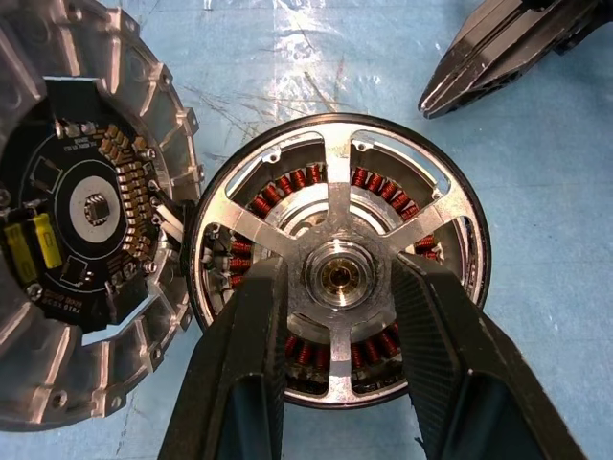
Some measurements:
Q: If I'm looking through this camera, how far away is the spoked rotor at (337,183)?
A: 4 inches.
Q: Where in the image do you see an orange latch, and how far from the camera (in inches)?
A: Not in frame.
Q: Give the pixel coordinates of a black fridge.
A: Not visible.
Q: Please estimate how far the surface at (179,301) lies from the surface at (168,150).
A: 2 inches.
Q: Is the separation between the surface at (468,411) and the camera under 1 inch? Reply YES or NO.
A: NO.
